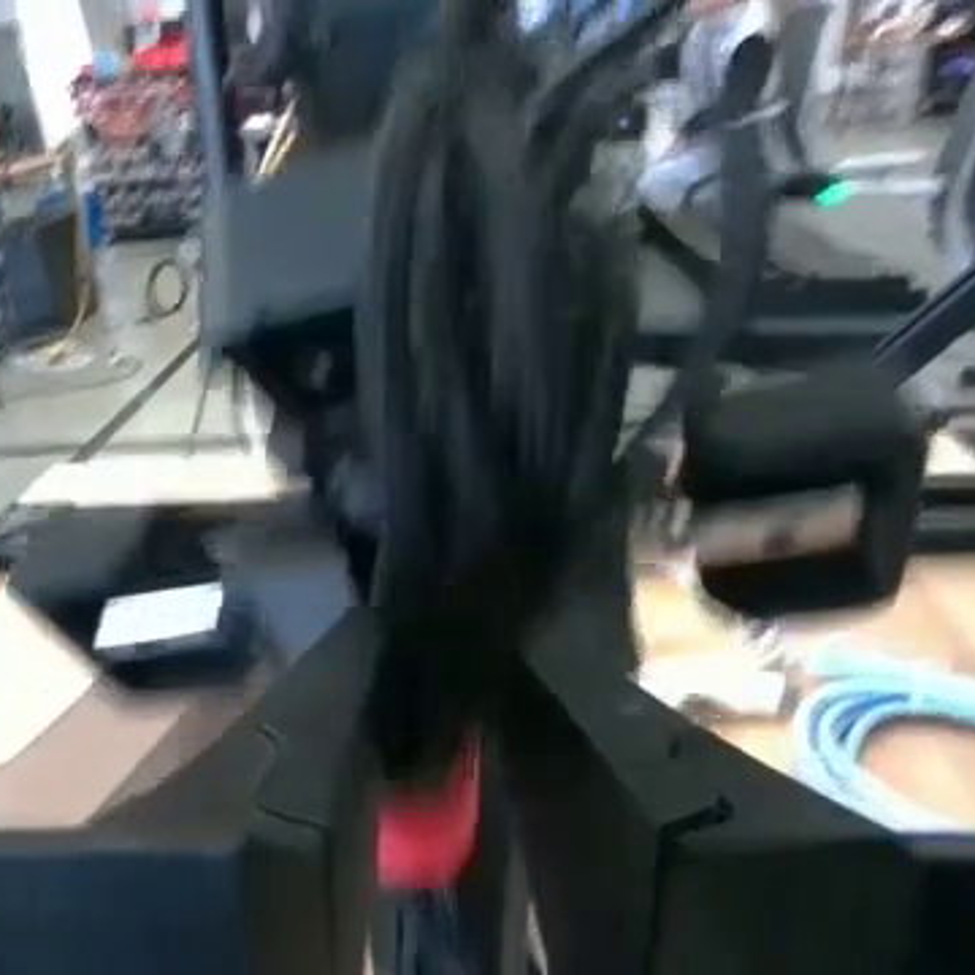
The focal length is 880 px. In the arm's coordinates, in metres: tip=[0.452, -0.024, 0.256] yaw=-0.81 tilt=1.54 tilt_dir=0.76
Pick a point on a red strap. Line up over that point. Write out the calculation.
Red strap: at (426, 819)
Spot straight below the gripper: (441, 648)
Offset right in the picture ≈ -0.004 m
Offset up in the picture ≈ -0.001 m
Picture right, in the arm's axes = (cos(yaw), sin(yaw)) = (cos(-0.81), sin(-0.81)) = (0.689, -0.724)
Picture up, in the arm's axes = (-sin(yaw), cos(yaw)) = (0.724, 0.689)
Move = offset right × picture right + offset up × picture up = -0.004 × (0.689, -0.724) + (-0.001) × (0.724, 0.689) = (-0.003, 0.002) m
New position = tip + move = (0.452, -0.024) + (-0.003, 0.002) = (0.449, -0.022) m
Distance to move = √((-0.003)² + 0.002²) = 0.004 m
Already lined up (within 0.02 m)? 0.004 < 0.02, so yes
